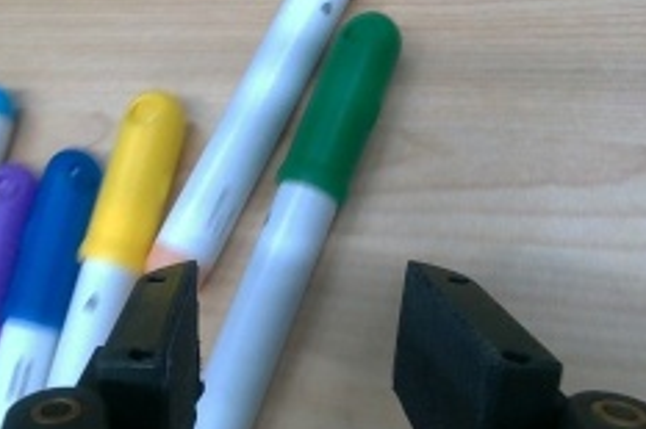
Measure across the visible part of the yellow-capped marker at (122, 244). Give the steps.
Real span ≈ 1.5 cm
Opposite edges: (87, 233), (148, 252)
Span in pixels = √((148 − 87)² + (252 − 233)²) = 64 px
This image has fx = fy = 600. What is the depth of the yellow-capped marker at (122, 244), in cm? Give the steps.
Depth = focal length × real span / span in pixels = 600 × 1.5 / 64 = 14.1 cm
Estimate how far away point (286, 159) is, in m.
0.137
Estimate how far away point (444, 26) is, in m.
0.149
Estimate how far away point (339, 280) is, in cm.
14.2
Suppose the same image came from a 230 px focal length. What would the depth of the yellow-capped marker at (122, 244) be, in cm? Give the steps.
Depth = focal length × real span / span in pixels = 230 × 1.5 / 64 = 5.4 cm
